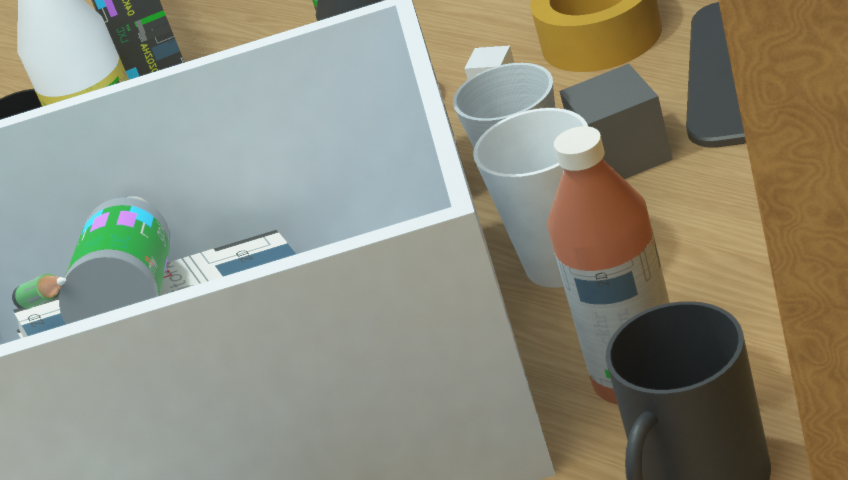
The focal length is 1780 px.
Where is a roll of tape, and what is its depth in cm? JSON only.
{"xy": [595, 32], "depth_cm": 155.2}
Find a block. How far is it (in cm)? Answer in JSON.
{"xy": [622, 119], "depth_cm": 140.1}
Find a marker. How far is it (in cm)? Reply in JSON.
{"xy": [37, 291], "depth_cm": 118.2}
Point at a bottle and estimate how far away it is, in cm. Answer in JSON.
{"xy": [116, 259], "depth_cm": 116.9}
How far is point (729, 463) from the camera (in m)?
1.09
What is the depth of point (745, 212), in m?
1.35
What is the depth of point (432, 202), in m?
1.39
